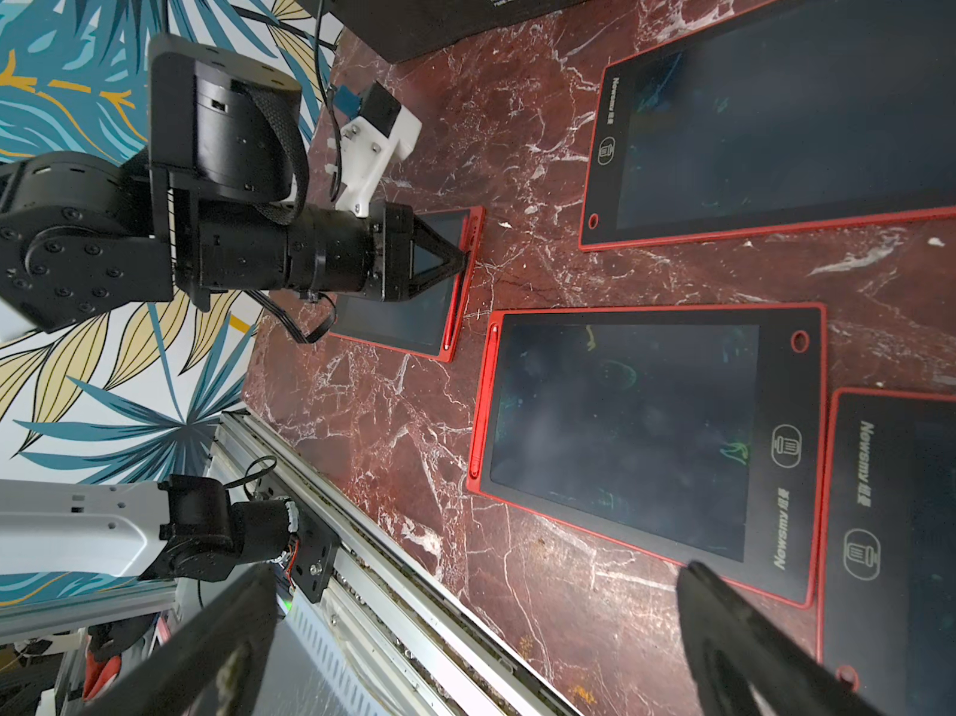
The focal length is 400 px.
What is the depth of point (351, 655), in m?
0.387
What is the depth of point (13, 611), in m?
0.563
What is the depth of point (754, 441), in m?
0.220
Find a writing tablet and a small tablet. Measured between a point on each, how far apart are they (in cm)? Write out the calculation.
Writing tablet: at (820, 113), depth ≈ 22.7 cm
Small tablet: at (648, 431), depth ≈ 25.4 cm
Offset across the image ≈ 19.2 cm
Depth offset = 25.4 - 22.7 = 2.7 cm
Straight-line distance = sqrt(offset across the image^2 + depth offset^2) = sqrt(19.2^2 + 2.7^2) = 19.4 cm
